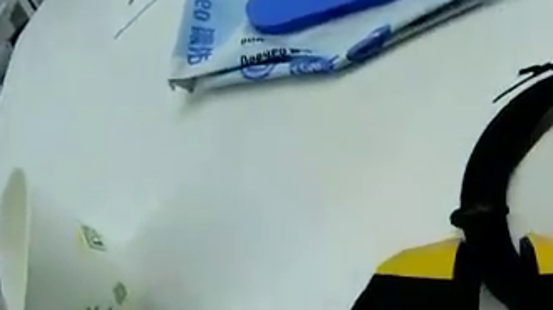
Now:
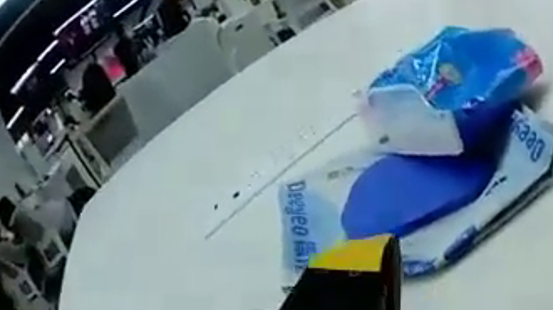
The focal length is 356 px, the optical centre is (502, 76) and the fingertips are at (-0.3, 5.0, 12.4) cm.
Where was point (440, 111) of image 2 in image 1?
out of view
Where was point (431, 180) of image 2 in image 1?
out of view
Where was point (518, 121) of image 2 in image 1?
out of view
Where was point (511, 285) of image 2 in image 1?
[416, 102]
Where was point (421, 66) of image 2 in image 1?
out of view
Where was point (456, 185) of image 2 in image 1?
out of view
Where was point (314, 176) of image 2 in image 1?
out of view
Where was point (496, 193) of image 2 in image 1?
out of view
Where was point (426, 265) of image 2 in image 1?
[325, 63]
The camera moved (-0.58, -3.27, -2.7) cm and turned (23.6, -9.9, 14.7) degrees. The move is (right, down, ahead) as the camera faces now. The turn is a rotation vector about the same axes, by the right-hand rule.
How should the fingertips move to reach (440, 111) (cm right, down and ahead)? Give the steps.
Match in image 1: out of view, so can't triangulate
Depth ≈ 22.5 cm
Right of the camera = (x - centre x) × depth / focal length = (440 - 502) × 22.5 / 356 = -3.9 cm
Down from the camera = (y - centre y) × depth / focal length = (111 - 76) × 22.5 / 356 = 2.2 cm
Offset = (right, down, depth) - fingertips = (-3.9, 2.2, 22.5) - (-0.3, 5.0, 12.4) = (-3.6, -2.8, 10.1) cm
Between the fingers? no
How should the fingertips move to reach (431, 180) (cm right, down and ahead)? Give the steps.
Match in image 1: out of view, so can't triangulate
Depth ≈ 24.2 cm
Right of the camera ≈ -5.1 cm
Down from the camera ≈ 7.3 cm
Offset = (right, down, depth) - fingertips = (-5.1, 7.3, 24.2) - (-0.3, 5.0, 12.4) = (-4.8, 2.3, 11.8) cm
Between the fingers? no
